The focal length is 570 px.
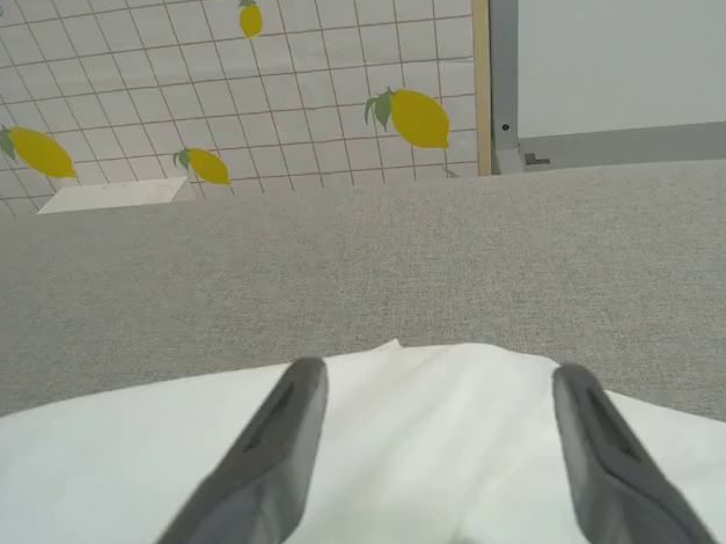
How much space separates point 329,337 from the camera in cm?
24.6

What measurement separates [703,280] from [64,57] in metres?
0.886

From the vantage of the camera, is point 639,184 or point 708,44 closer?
point 639,184

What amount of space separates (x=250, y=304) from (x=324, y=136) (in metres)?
0.635

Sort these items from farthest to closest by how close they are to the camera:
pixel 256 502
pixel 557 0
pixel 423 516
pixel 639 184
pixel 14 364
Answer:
1. pixel 557 0
2. pixel 639 184
3. pixel 14 364
4. pixel 423 516
5. pixel 256 502

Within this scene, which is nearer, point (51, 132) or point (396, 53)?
point (396, 53)

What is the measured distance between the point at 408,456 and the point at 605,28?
912 mm

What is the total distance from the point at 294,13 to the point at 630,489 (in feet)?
2.633

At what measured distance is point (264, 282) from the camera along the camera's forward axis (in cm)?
29.1

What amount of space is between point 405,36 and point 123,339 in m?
0.632

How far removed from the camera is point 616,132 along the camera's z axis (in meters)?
0.995

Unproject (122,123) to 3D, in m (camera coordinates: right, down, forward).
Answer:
(-0.358, -0.220, 0.904)

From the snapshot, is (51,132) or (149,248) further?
(51,132)

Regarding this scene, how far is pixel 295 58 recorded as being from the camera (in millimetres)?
812

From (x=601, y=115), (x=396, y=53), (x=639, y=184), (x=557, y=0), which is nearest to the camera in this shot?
(x=639, y=184)

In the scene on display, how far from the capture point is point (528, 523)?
6.25 inches

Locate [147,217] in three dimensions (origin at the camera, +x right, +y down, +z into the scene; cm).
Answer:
(-13.6, -3.4, 37.9)

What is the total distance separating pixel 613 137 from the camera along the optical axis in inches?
39.36

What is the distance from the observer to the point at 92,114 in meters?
0.901

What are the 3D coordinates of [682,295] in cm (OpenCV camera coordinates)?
(14.2, 1.0, 24.1)

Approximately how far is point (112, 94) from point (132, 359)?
736 millimetres

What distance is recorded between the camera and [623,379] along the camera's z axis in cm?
20.6

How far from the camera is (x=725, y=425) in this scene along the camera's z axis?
181 millimetres
